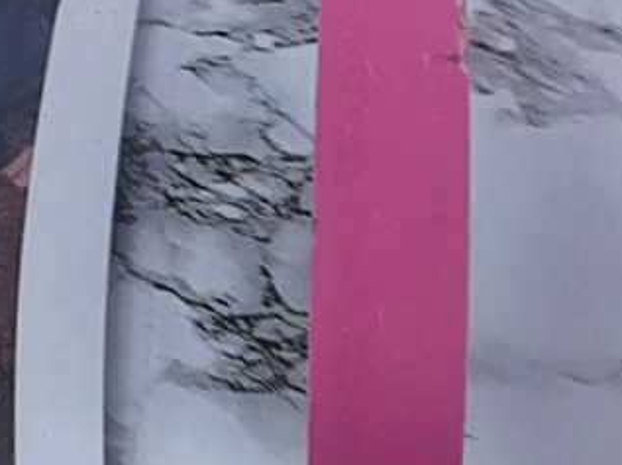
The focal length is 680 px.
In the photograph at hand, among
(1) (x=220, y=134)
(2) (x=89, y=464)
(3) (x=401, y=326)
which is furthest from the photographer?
(1) (x=220, y=134)

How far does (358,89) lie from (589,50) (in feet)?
0.38

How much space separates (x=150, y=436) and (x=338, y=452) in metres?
0.09

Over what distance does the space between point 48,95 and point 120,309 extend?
2.51 inches

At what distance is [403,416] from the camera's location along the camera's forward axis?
0.08 m

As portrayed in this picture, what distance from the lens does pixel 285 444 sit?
0.15 m

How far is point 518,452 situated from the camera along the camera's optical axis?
0.492 ft

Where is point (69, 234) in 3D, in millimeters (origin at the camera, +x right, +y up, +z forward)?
(-62, -1, 167)

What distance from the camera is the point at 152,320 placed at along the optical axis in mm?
165

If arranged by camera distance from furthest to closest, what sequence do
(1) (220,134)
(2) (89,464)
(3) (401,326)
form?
(1) (220,134) > (2) (89,464) > (3) (401,326)

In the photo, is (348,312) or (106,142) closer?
(348,312)

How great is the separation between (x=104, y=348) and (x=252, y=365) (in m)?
0.04

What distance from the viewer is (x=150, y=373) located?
0.531 ft

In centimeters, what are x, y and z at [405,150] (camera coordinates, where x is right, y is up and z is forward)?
(1.2, 1.0, 8.4)

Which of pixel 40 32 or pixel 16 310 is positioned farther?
pixel 40 32

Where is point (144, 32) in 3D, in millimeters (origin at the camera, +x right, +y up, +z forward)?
(-48, 57, 184)

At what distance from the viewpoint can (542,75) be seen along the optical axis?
171 mm

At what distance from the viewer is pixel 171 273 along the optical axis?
167 mm

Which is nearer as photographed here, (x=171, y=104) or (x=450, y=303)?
(x=450, y=303)

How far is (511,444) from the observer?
0.15 metres

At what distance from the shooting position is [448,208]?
8.3 cm

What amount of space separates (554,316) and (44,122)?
0.470 ft
